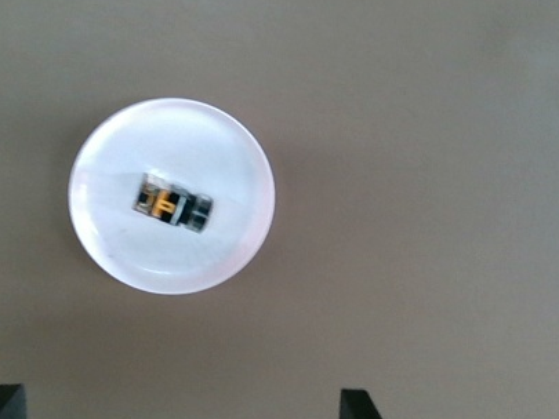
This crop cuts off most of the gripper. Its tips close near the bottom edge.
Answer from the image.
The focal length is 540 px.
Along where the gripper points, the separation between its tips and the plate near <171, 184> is 34.2 centimeters.
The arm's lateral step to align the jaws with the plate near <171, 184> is 3.3 centimeters left.
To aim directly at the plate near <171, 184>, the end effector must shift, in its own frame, up.
